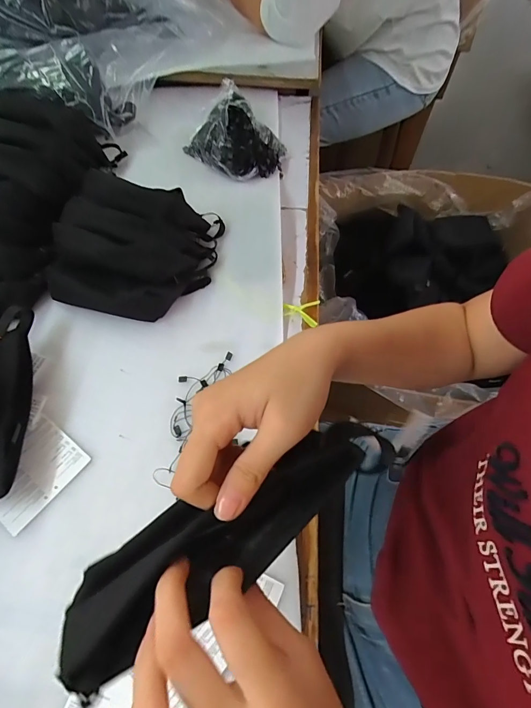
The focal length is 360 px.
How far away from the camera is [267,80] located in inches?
27.32

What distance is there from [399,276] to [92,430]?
75.3cm

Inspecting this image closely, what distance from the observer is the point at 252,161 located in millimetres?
599

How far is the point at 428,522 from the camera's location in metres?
0.299

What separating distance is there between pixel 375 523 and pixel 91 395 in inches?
13.86

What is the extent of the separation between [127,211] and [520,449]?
50.2 centimetres

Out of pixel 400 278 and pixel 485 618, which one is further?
pixel 400 278

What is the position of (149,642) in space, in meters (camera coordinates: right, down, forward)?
(-0.051, 0.127, 0.160)

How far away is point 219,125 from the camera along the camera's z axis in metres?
0.608

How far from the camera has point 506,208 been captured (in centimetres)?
94.8

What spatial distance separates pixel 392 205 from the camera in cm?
94.5

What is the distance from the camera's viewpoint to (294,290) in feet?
1.733

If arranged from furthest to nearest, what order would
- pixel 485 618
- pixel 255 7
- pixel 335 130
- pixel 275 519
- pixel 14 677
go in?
1. pixel 335 130
2. pixel 255 7
3. pixel 14 677
4. pixel 485 618
5. pixel 275 519

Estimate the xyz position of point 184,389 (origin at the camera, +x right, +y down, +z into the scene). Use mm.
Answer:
(-101, 43, 452)

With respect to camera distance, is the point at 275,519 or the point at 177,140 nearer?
the point at 275,519

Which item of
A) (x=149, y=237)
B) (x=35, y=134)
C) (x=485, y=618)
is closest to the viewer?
(x=485, y=618)

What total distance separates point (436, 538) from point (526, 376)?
144 millimetres

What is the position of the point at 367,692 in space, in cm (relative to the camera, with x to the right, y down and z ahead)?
(9.9, 32.9, 35.5)

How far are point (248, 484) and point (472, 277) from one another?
0.910 meters

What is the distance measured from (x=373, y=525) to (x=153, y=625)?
0.868 feet

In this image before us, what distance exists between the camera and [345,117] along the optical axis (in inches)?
35.53

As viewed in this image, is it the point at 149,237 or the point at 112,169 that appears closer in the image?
the point at 149,237

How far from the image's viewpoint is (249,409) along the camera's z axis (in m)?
0.205
